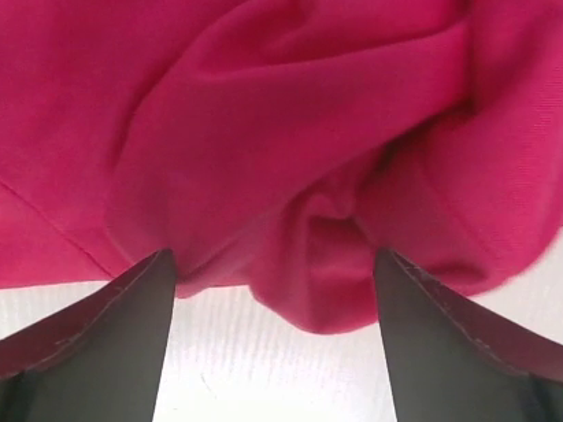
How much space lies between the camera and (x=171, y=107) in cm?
13.9

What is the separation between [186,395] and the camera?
0.813 ft

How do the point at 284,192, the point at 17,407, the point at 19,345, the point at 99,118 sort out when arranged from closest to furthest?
the point at 17,407 → the point at 19,345 → the point at 284,192 → the point at 99,118

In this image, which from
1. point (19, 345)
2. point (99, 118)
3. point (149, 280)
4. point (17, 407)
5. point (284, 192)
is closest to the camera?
point (17, 407)

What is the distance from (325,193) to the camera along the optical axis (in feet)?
0.536

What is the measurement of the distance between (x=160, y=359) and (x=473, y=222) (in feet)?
0.277

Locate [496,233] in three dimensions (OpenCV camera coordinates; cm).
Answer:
(5.3, 0.5, 13.1)

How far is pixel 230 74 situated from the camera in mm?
134

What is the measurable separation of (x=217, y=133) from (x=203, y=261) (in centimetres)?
3.8

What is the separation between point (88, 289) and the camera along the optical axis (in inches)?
8.87

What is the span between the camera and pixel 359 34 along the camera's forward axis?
0.135 meters

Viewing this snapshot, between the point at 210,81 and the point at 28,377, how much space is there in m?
0.087

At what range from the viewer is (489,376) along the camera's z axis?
0.070m

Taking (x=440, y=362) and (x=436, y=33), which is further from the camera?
(x=436, y=33)

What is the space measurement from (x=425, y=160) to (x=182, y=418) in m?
0.178

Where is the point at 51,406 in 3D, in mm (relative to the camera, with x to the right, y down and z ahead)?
(-30, 25, 69)

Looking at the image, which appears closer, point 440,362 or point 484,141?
point 440,362

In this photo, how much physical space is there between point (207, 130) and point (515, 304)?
177mm

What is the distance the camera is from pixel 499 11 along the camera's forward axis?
12.8 cm

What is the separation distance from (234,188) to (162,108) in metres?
0.029

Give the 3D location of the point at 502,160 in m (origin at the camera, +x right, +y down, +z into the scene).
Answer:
(0.053, -0.012, 0.129)

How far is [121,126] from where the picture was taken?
16.5 centimetres
